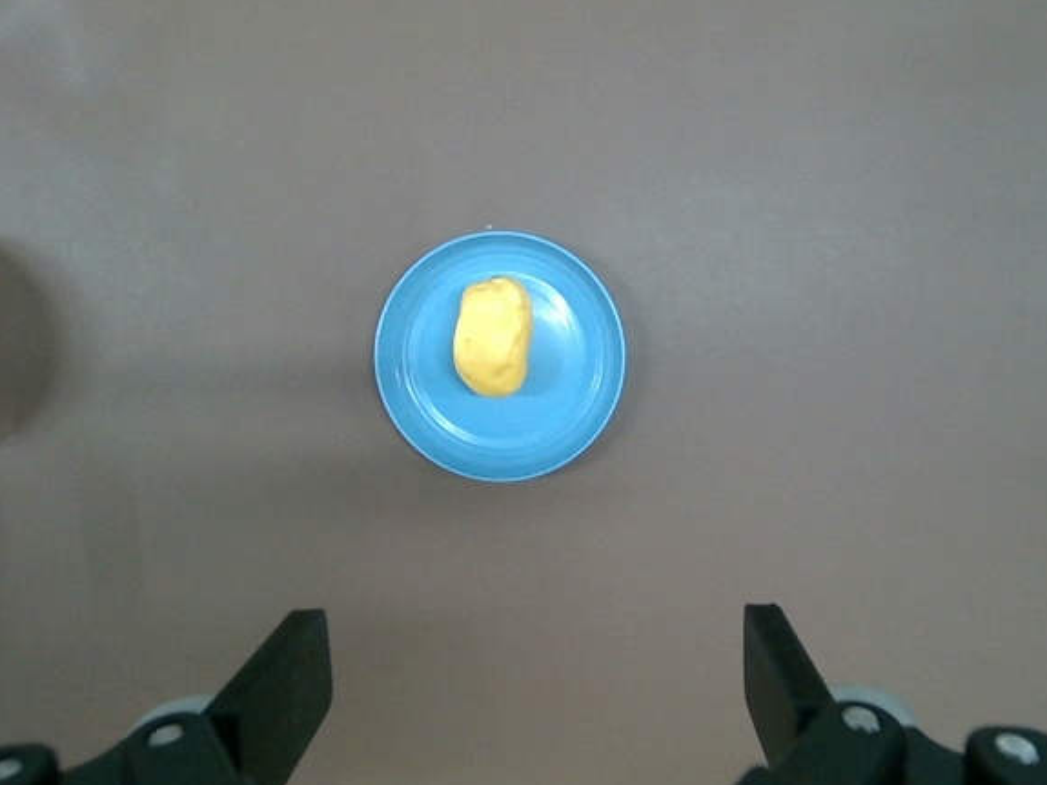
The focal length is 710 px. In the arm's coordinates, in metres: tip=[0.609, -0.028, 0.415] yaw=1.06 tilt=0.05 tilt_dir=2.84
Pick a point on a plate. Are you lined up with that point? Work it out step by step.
Plate: pixel (583, 379)
Where the gripper would land: (570, 401)
Offset right in the picture ~ 0.010 m
Offset up in the picture ~ 0.017 m
Picture right, in the arm's axes = (cos(yaw), sin(yaw)) = (cos(1.06), sin(1.06)) = (0.489, 0.872)
Picture up, in the arm's axes = (-sin(yaw), cos(yaw)) = (-0.872, 0.489)
Move = offset right * picture right + offset up * picture up = 0.010 * (0.489, 0.872) + 0.017 * (-0.872, 0.489) = (-0.010, 0.017) m
Goal = tip + move = (0.609, -0.028) + (-0.010, 0.017) = (0.599, -0.011) m
Distance to move = sqrt((-0.010)**2 + 0.017**2) = 0.01972 m
Lined up (within 0.02 m)? 0.01972 < 0.02, so yes
